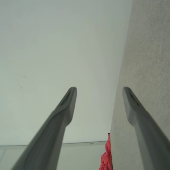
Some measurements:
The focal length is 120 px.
What's the distance to the garment seen at (107, 155) from the camera position? Measure in inches.
About 22.8 inches.

How distant is point (128, 58) from the garment seen at (107, 155)? Measure in inches.
About 20.6 inches, straight-line.

Estimate the distance that separates point (25, 163) and point (160, 114). Measure in inches.
~7.0 inches

Point (18, 102) from point (12, 41), distance? Measure in inches.
15.7 inches or so.

